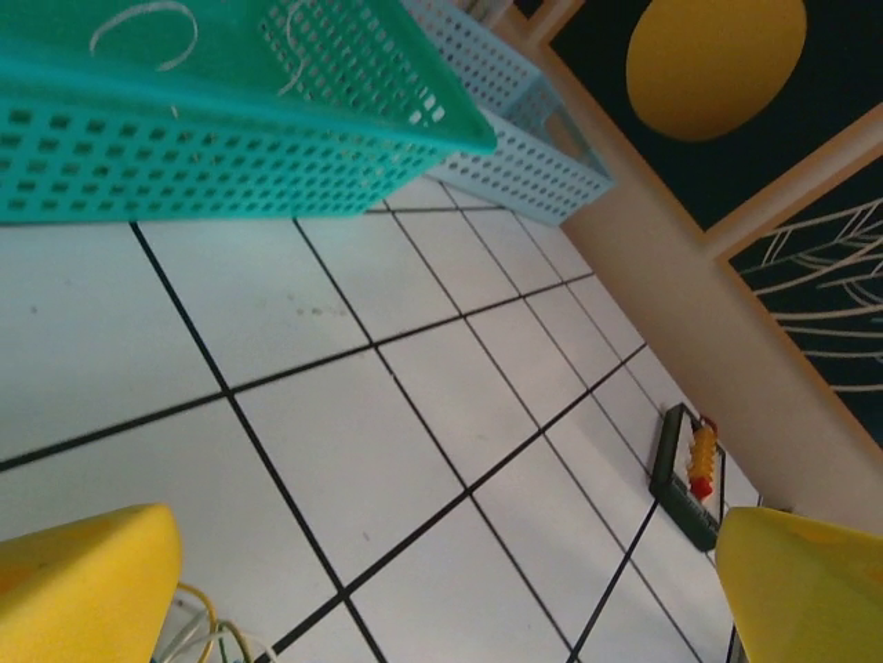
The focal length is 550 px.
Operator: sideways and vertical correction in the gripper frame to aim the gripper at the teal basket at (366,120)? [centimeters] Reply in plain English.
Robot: To center the teal basket at (366,120) on the tool axis, the gripper moves 3.4 centimeters left and 5.0 centimeters up.
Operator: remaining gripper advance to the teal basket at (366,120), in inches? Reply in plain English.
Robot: Along the tool axis, the teal basket at (366,120) sits beyond the tool tip by 7.4 inches.
